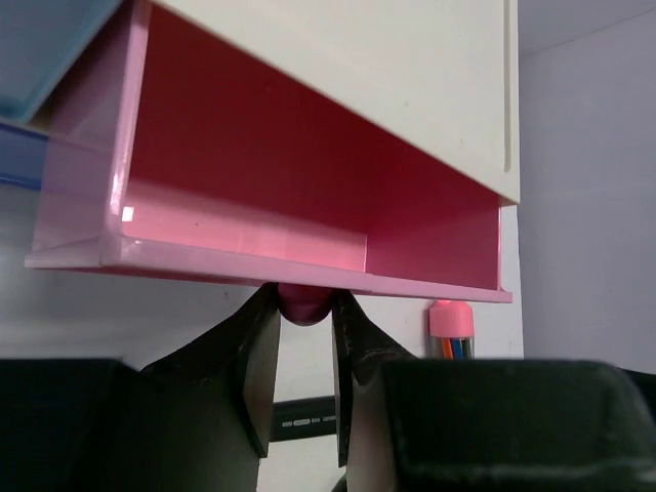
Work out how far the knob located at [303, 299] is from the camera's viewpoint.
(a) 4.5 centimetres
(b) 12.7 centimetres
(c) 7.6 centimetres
(b) 12.7 centimetres

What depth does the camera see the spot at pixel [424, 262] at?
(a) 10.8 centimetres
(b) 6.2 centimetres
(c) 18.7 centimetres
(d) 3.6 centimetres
(c) 18.7 centimetres

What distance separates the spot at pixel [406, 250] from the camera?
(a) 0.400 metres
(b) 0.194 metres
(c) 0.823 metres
(b) 0.194 metres

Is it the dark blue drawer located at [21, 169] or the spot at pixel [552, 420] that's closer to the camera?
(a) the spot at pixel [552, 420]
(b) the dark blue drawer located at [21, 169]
(a) the spot at pixel [552, 420]

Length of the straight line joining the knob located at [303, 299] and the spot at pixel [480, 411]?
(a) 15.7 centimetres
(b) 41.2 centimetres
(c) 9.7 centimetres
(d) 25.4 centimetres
(c) 9.7 centimetres

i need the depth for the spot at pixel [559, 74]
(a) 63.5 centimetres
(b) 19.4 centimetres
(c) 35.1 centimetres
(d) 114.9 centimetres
(a) 63.5 centimetres

